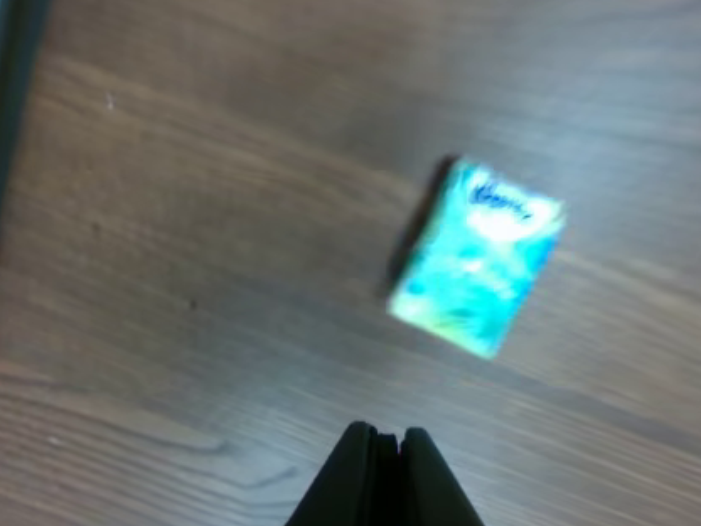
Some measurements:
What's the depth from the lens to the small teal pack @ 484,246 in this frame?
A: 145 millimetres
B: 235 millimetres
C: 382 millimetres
B
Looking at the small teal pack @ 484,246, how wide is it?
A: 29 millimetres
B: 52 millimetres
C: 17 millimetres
B
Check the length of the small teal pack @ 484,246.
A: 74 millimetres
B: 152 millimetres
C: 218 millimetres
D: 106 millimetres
A
